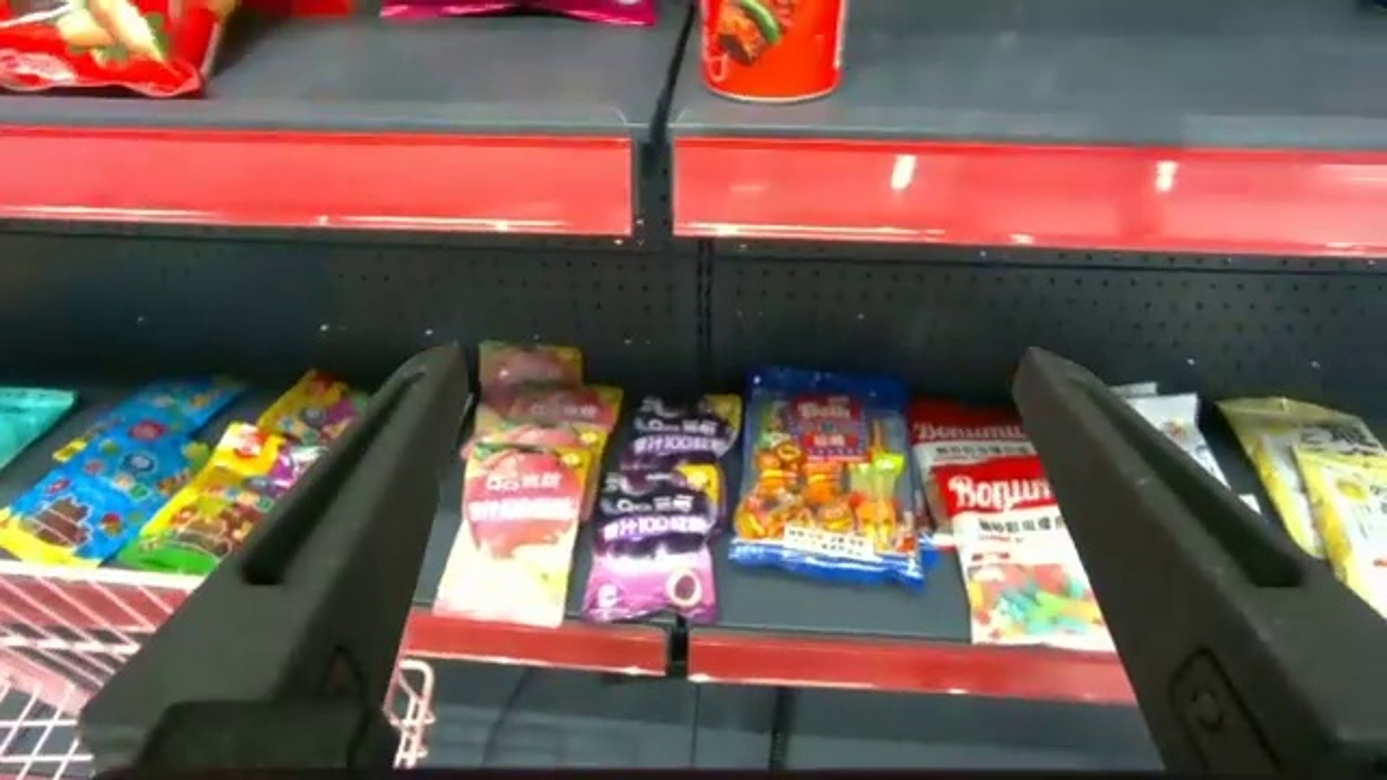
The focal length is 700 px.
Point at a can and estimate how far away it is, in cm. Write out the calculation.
Location: (772, 40)
Edge pixels: (703, 50), (839, 50)
Size in the image = 839 − 703 = 136 px
Real size ≈ 6.0 cm
Depth = focal length × real size / size in the image = 700 × 6.0 / 136 = 30.9 cm
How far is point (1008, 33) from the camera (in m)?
0.368
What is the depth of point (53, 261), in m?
0.725
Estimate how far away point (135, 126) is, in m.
0.304
